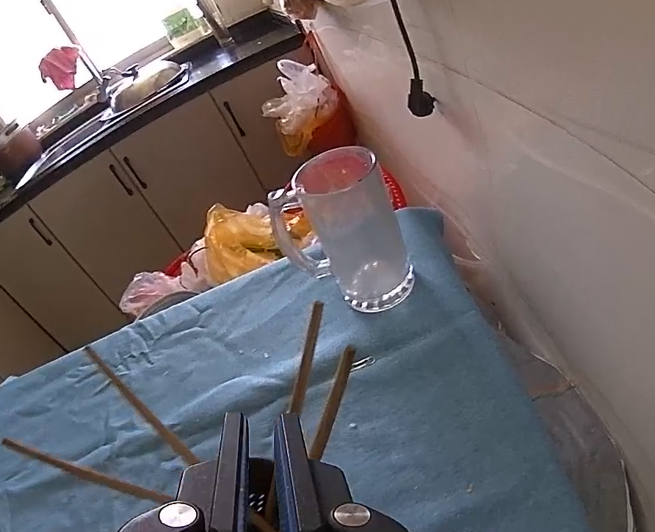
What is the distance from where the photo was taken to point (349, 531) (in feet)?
0.234

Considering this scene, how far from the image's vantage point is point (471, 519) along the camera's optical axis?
0.281 m

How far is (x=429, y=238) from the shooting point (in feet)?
1.754

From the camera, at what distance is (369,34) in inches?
27.18

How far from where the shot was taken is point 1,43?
1430 mm

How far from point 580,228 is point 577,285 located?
0.245ft

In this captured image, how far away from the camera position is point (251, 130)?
138.6 cm

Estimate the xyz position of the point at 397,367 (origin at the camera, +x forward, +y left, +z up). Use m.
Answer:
(0.405, -0.066, -0.092)

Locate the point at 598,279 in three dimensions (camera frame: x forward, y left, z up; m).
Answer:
(0.369, -0.257, -0.006)

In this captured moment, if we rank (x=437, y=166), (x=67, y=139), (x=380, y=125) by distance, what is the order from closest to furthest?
1. (x=437, y=166)
2. (x=380, y=125)
3. (x=67, y=139)

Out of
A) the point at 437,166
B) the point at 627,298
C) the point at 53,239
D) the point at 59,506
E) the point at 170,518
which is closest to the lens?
the point at 170,518

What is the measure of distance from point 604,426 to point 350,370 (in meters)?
0.312

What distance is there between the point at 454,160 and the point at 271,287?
1.082 feet

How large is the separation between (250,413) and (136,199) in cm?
121.1

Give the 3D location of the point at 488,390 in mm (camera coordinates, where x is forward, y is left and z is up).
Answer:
(357, -140, -102)

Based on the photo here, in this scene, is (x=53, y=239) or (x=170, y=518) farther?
(x=53, y=239)

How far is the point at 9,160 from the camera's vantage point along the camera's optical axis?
1481 millimetres

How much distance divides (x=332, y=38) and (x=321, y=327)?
2.511 feet

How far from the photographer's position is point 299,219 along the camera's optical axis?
3.028 ft

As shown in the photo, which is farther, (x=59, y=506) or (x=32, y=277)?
(x=32, y=277)

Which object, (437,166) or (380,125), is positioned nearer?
(437,166)

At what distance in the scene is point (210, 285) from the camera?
2.995ft

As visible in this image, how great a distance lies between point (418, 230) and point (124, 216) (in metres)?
1.207
